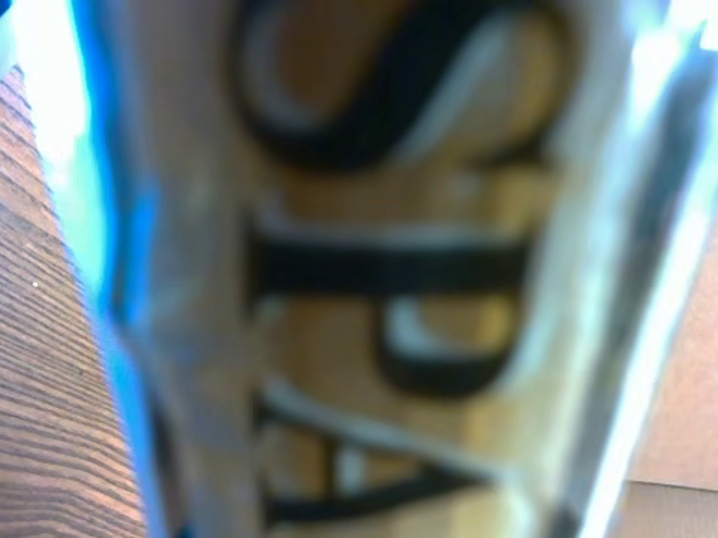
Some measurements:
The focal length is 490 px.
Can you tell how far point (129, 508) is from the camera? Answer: The depth is 0.201 meters.
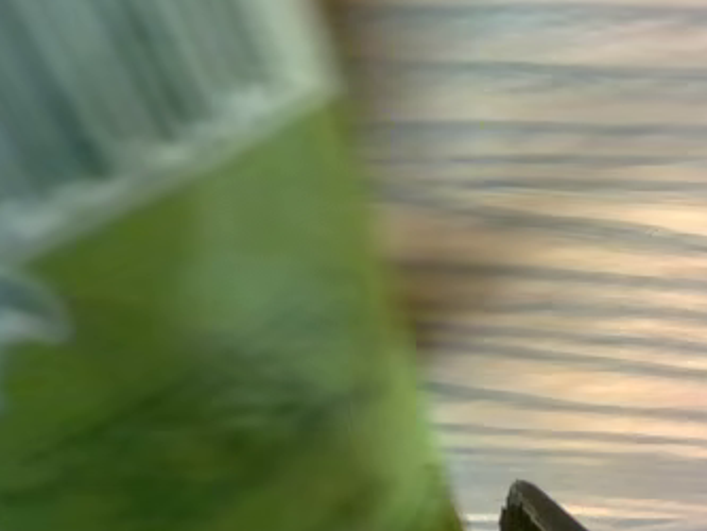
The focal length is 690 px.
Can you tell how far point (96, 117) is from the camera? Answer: The depth is 0.083 meters.
